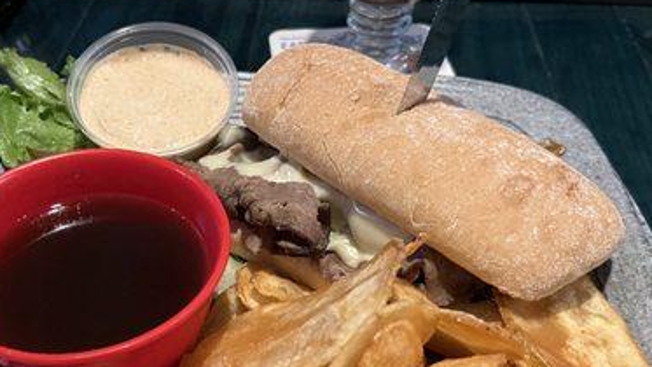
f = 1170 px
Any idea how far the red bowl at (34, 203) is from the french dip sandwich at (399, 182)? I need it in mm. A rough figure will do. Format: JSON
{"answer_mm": 129}
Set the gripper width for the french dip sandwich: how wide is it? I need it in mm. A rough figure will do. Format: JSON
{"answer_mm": 70}
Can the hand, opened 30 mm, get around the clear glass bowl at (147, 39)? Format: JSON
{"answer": false}
